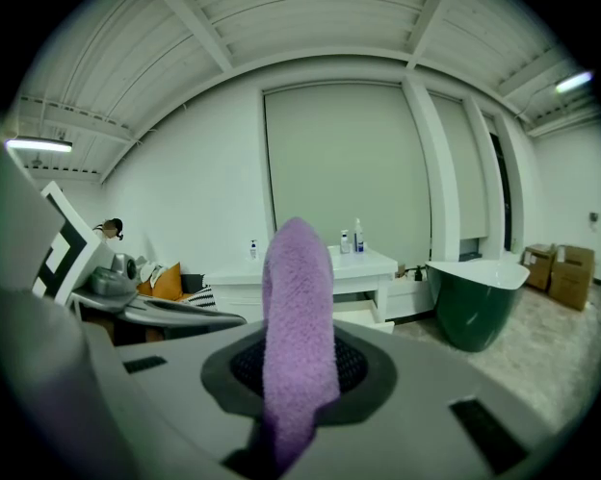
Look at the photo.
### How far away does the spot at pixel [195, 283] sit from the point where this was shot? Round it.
About 1.23 metres

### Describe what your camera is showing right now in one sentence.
A fuzzy purple item stands up in front of the camera in a white room with a white counter holding bottles, a green tub with a white rim, and cardboard boxes on the right.

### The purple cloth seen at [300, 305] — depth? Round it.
About 0.07 metres

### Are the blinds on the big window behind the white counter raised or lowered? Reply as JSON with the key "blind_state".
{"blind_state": "lowered"}

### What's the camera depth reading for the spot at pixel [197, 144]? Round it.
About 1.18 metres

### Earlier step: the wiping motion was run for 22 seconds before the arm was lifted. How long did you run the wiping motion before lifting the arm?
22 seconds

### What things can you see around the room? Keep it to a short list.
Bottles, white counter, green tub, cardboard boxes, orange cushion, ceiling lights

